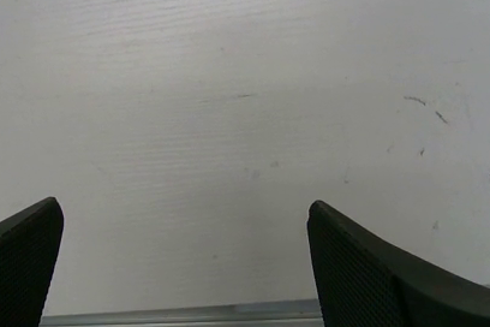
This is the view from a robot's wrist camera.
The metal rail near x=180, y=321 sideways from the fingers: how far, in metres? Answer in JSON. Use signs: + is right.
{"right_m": -0.012}
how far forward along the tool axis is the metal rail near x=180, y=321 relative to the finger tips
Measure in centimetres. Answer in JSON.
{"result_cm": 5.1}
